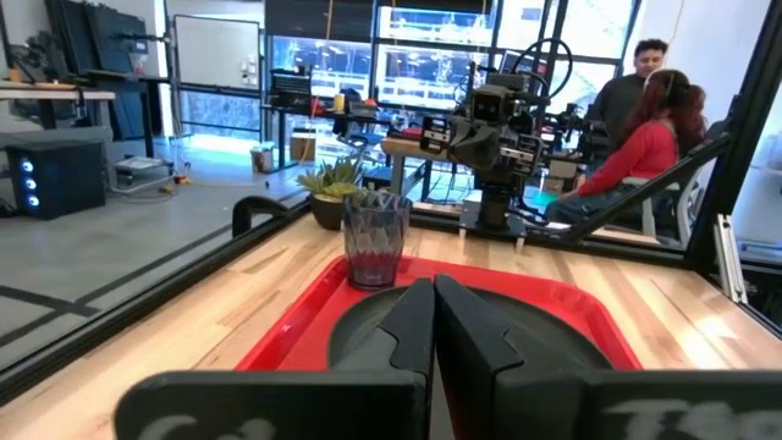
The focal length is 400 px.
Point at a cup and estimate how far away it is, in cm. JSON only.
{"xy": [375, 213], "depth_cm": 46.0}
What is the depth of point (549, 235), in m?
0.745
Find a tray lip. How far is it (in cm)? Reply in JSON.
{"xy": [275, 330], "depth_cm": 37.2}
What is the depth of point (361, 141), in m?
3.801
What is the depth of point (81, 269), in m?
2.002
